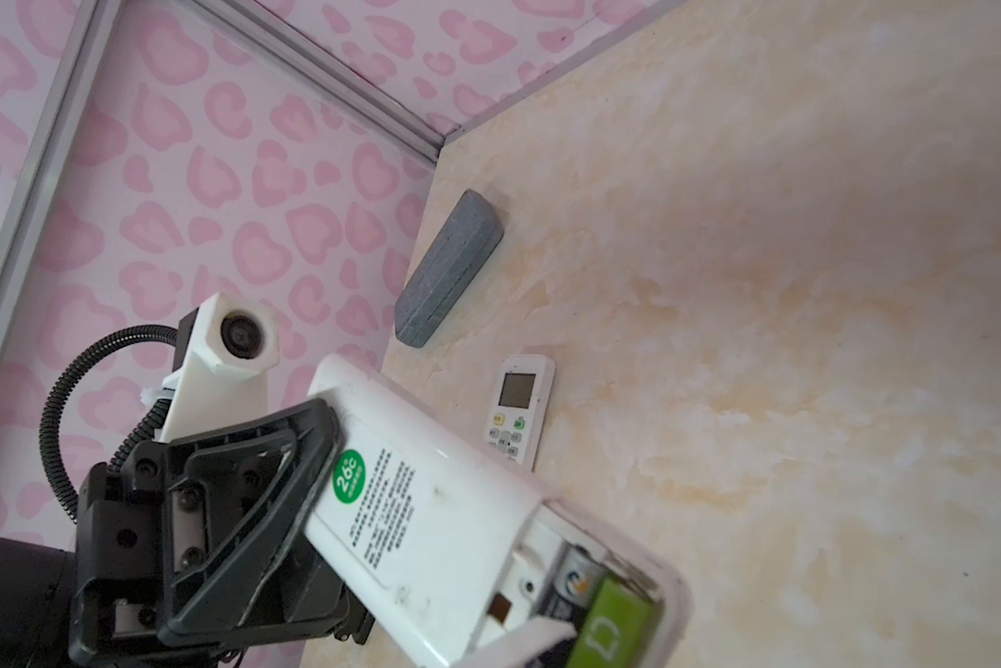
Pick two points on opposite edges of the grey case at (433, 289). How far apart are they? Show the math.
True span ~ 16.5 cm
Edge pixels: (400, 341), (490, 204)
Apparent span = sqrt((490 - 400)**2 + (341 - 204)**2) = 164 px
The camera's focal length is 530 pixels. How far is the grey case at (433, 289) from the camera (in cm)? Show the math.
Depth = focal length * true span / apparent span = 530 * 16.5 / 164 = 53.3 cm
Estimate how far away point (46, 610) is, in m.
0.219
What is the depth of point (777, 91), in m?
0.329
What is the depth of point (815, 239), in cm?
28.7
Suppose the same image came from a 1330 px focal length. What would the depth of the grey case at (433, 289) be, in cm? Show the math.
Depth = focal length * true span / apparent span = 1330 * 16.5 / 164 = 133.8 cm
